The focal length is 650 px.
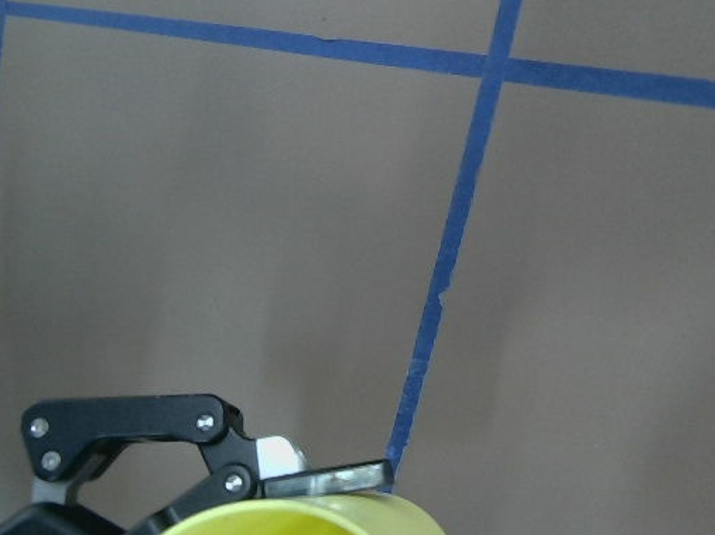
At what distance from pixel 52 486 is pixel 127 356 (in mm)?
235

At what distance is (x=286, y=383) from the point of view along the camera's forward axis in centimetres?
35.7

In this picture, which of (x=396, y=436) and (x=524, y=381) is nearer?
(x=524, y=381)

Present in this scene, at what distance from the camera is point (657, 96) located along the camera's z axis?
0.834 ft

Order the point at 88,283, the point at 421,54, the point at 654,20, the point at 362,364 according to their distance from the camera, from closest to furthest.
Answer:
the point at 654,20 < the point at 421,54 < the point at 362,364 < the point at 88,283

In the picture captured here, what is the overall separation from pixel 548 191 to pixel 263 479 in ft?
0.562

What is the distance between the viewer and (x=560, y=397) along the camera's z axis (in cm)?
27.6

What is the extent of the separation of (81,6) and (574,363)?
0.389 metres

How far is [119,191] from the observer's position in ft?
1.404

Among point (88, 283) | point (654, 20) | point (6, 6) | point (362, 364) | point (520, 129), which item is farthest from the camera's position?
point (6, 6)

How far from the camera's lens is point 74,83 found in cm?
45.0

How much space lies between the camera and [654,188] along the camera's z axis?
256 millimetres

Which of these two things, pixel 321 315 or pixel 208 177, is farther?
pixel 208 177

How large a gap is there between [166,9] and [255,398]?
0.239 meters

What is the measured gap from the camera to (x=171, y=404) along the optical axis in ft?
0.638

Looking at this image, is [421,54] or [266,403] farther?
[266,403]

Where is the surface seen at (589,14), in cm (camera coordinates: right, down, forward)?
(9.5, -10.3, 26.8)

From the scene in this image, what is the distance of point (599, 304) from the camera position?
0.876 feet

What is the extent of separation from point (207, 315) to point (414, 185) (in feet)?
0.508

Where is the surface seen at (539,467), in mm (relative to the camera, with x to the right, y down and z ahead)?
(80, 88, 281)

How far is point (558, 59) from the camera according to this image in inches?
10.82

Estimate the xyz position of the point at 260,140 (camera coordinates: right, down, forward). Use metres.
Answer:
(-0.053, -0.070, 0.362)

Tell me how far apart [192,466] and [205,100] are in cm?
21.9
